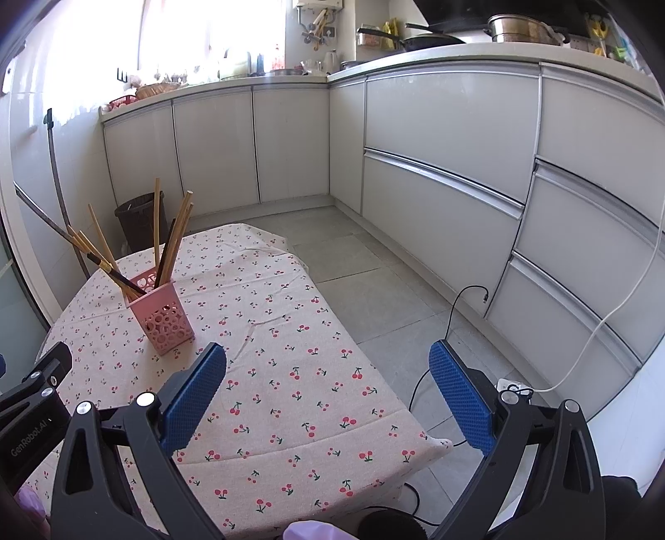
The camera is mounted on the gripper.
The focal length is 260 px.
Query: Quick one: depth of the tiled floor at (374, 290)? A rough figure will do.
Result: The camera is separated from the tiled floor at (374, 290) by 85 cm.
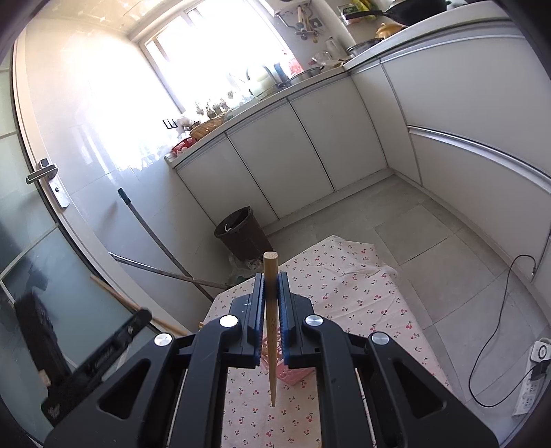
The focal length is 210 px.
Query: Quick one: depth of the surface at (205, 136)? A rough figure will do.
Result: The camera is separated from the surface at (205, 136) by 111 cm.
